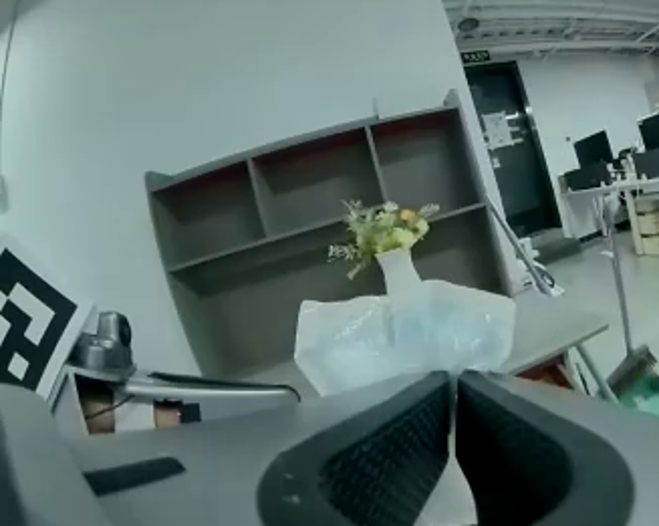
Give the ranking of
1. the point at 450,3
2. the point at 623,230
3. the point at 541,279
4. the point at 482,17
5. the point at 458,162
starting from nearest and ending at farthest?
the point at 541,279, the point at 458,162, the point at 450,3, the point at 482,17, the point at 623,230

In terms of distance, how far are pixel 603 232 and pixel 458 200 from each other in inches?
143.24

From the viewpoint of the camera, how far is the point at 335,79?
855 millimetres

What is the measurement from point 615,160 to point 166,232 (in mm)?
3611

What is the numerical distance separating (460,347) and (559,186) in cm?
410.2

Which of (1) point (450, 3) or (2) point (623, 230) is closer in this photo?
(1) point (450, 3)

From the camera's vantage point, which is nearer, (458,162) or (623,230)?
(458,162)

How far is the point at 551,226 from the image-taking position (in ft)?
10.307

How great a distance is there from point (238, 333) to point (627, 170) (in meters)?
3.317

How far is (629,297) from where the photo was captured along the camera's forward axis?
1451mm

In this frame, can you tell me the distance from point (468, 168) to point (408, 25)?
1.761 ft

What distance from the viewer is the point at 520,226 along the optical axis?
10.700 feet

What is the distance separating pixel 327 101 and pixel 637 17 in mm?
4165

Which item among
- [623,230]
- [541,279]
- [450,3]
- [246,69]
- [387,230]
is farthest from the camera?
[623,230]

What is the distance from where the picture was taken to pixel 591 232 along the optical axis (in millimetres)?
2902

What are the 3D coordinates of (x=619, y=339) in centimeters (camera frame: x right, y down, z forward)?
(153.7, 49.7, 116.0)

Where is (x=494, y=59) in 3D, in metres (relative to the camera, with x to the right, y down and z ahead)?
(1.957, -2.683, 3.013)

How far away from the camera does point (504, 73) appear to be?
120.59 inches

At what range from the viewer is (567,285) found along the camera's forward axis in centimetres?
216.4

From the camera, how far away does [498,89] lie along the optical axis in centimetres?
312.1

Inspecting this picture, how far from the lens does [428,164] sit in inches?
32.65

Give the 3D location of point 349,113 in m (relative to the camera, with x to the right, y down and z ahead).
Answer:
(0.039, -0.438, 0.856)

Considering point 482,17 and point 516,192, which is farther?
point 516,192
